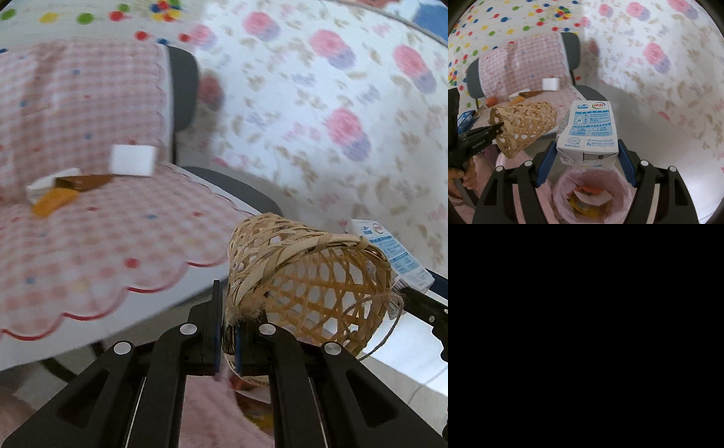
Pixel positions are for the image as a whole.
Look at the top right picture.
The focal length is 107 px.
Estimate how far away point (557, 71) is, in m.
0.57
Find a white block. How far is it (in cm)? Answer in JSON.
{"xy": [550, 84], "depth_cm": 53.3}
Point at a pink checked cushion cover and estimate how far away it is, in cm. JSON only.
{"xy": [523, 58], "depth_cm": 46.1}
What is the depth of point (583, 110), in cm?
14.9
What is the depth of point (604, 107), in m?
0.15
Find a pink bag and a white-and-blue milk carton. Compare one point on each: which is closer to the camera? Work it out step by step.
Pink bag: at (562, 182), depth ≈ 32.7 cm
White-and-blue milk carton: at (589, 131), depth ≈ 11.9 cm
Comparison: 11.9 < 32.7
Closer: white-and-blue milk carton
